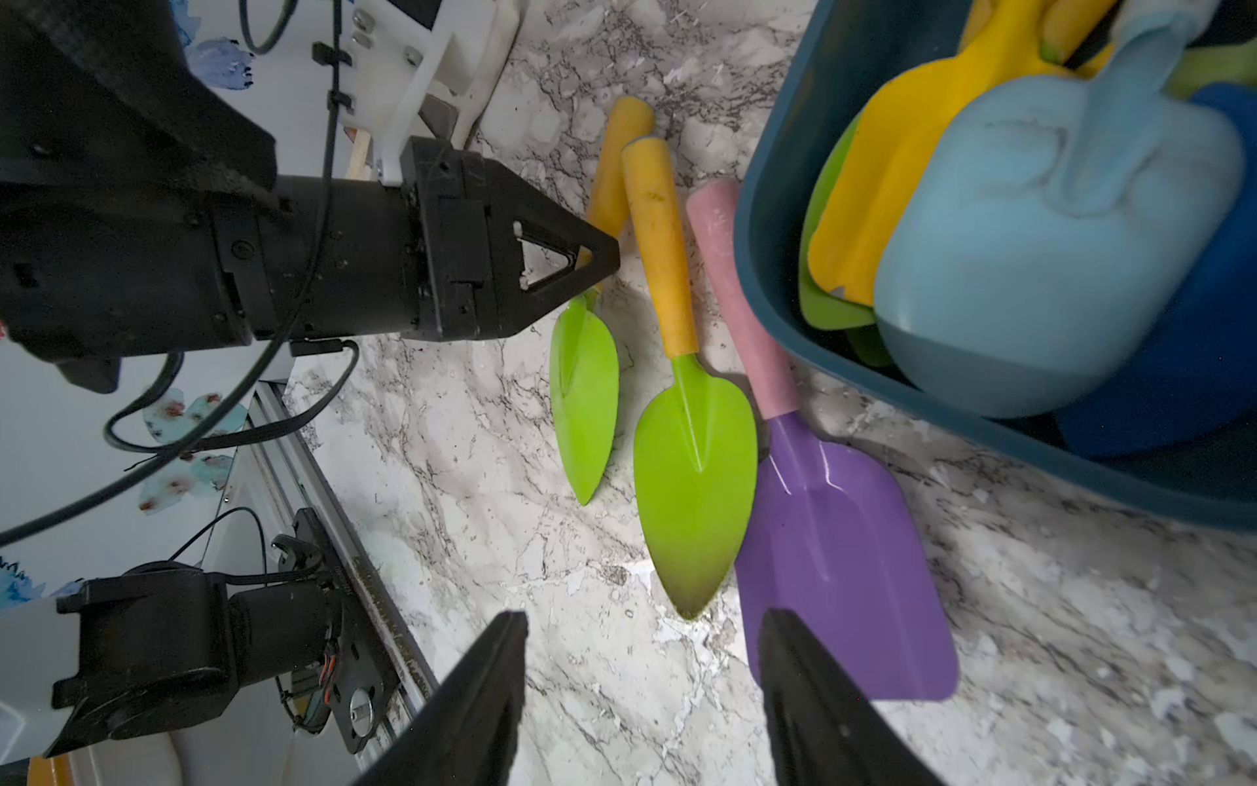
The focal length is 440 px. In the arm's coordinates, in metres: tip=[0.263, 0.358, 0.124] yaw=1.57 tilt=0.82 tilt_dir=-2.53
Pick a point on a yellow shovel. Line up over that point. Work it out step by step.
Yellow shovel: at (884, 169)
Where the gripper would land: (769, 561)
Error right in the picture ≈ 0.056 m
Error up in the picture ≈ 0.133 m
Picture right, in the arm's axes = (cos(yaw), sin(yaw)) = (cos(1.57), sin(1.57)) = (0.001, 1.000)
Picture up, in the arm's axes = (-sin(yaw), cos(yaw)) = (-1.000, 0.001)
Move = error right * picture right + error up * picture up = 0.056 * (0.001, 1.000) + 0.133 * (-1.000, 0.001) = (-0.133, 0.056) m
Target = tip + move = (0.263, 0.358) + (-0.133, 0.056) = (0.130, 0.414) m
Length of the move = sqrt((-0.133)^2 + 0.056^2) = 0.144 m
Lined up already (within 0.02 m)? 0.144 >= 0.02, so no
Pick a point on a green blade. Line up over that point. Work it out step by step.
Green blade: at (826, 299)
Where the gripper would land: (769, 561)
Error right in the picture ≈ 0.034 m
Error up in the picture ≈ 0.091 m
Picture right, in the arm's axes = (cos(yaw), sin(yaw)) = (cos(1.57), sin(1.57)) = (0.001, 1.000)
Picture up, in the arm's axes = (-sin(yaw), cos(yaw)) = (-1.000, 0.001)
Move = error right * picture right + error up * picture up = 0.034 * (0.001, 1.000) + 0.091 * (-1.000, 0.001) = (-0.091, 0.034) m
Target = tip + move = (0.263, 0.358) + (-0.091, 0.034) = (0.172, 0.392) m
Length of the move = sqrt((-0.091)^2 + 0.034^2) = 0.097 m
Lined up already (within 0.02 m)? 0.097 >= 0.02, so no
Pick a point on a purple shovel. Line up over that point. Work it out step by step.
Purple shovel: at (837, 557)
Where the gripper would land: (769, 561)
Error right in the picture ≈ 0.026 m
Error up in the picture ≈ 0.004 m
Picture right, in the arm's axes = (cos(yaw), sin(yaw)) = (cos(1.57), sin(1.57)) = (0.001, 1.000)
Picture up, in the arm's axes = (-sin(yaw), cos(yaw)) = (-1.000, 0.001)
Move = error right * picture right + error up * picture up = 0.026 * (0.001, 1.000) + 0.004 * (-1.000, 0.001) = (-0.004, 0.026) m
Target = tip + move = (0.263, 0.358) + (-0.004, 0.026) = (0.259, 0.384) m
Length of the move = sqrt((-0.004)^2 + 0.026^2) = 0.026 m
Lined up already (within 0.02 m)? 0.026 >= 0.02, so no
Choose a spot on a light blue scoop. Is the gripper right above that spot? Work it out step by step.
Light blue scoop: at (1062, 224)
Where the gripper would land: (769, 561)
Error right in the picture ≈ 0.095 m
Error up in the picture ≈ 0.096 m
Picture right, in the arm's axes = (cos(yaw), sin(yaw)) = (cos(1.57), sin(1.57)) = (0.001, 1.000)
Picture up, in the arm's axes = (-sin(yaw), cos(yaw)) = (-1.000, 0.001)
Move = error right * picture right + error up * picture up = 0.095 * (0.001, 1.000) + 0.096 * (-1.000, 0.001) = (-0.096, 0.095) m
Target = tip + move = (0.263, 0.358) + (-0.096, 0.095) = (0.167, 0.453) m
Length of the move = sqrt((-0.096)^2 + 0.095^2) = 0.135 m
Lined up (within 0.02 m)? 0.135 >= 0.02, so no
